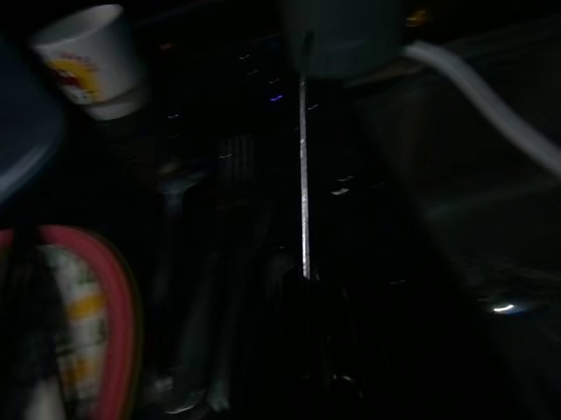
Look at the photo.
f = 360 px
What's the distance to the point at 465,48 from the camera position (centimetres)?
33.8cm
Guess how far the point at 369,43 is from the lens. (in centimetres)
30.4cm
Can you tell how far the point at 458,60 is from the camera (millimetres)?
329mm
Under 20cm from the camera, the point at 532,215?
No
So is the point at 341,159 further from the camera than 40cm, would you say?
No
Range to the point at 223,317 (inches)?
7.5in
